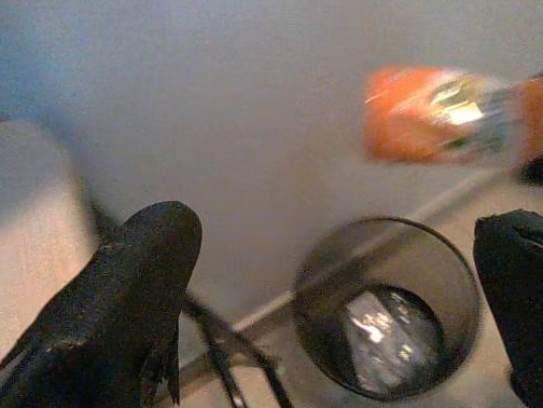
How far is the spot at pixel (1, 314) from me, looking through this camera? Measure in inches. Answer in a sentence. In this image, the depth of the spot at pixel (1, 314) is roughly 7.8 in.
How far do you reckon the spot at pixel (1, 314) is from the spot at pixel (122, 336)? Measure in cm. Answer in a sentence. The segment joining the spot at pixel (1, 314) and the spot at pixel (122, 336) has a length of 16.0 cm.
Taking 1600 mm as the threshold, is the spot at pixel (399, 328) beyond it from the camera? No
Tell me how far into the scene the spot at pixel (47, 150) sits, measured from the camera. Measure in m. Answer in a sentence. Looking through the camera, the spot at pixel (47, 150) is about 0.249 m away.
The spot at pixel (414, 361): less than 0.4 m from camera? No
